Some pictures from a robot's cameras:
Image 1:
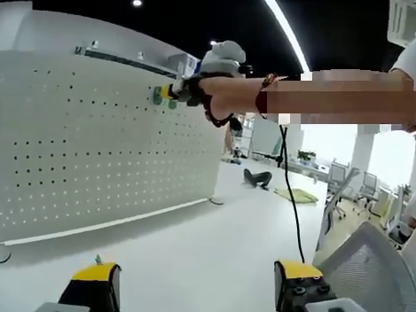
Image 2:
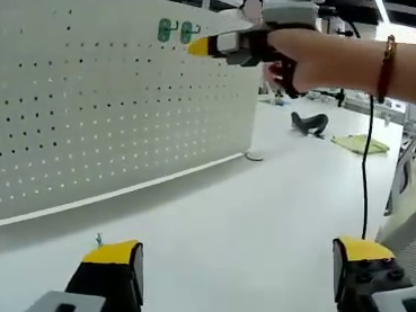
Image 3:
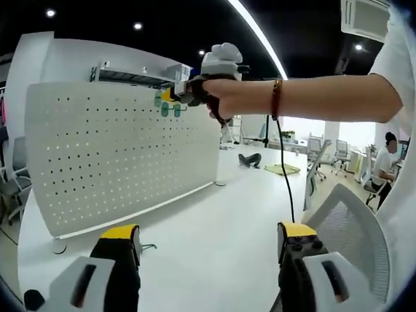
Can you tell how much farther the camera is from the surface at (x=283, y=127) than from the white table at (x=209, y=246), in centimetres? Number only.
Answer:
473.9
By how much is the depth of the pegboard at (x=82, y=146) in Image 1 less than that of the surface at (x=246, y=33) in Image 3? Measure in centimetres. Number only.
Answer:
200.3
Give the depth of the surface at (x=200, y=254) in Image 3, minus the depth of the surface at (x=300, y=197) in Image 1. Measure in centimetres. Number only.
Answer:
-62.5
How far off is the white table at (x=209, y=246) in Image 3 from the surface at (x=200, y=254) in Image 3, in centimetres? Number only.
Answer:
3.5
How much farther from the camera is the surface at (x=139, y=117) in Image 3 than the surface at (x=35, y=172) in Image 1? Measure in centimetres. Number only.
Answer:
14.0
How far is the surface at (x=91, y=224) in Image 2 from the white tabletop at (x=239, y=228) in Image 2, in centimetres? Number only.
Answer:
25.6
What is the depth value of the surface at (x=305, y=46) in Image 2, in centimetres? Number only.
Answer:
20.8
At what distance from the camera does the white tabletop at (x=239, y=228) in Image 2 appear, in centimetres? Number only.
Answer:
39.7
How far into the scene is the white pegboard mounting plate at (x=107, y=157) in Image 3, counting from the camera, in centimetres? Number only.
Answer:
32.0
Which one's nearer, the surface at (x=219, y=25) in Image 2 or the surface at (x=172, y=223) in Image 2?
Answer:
surface at (x=172, y=223) in Image 2
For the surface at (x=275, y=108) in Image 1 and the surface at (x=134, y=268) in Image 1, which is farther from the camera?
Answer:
surface at (x=134, y=268) in Image 1
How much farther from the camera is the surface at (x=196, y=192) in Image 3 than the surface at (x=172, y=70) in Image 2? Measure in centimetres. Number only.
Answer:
17.3
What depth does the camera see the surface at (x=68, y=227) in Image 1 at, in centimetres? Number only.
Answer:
29.6
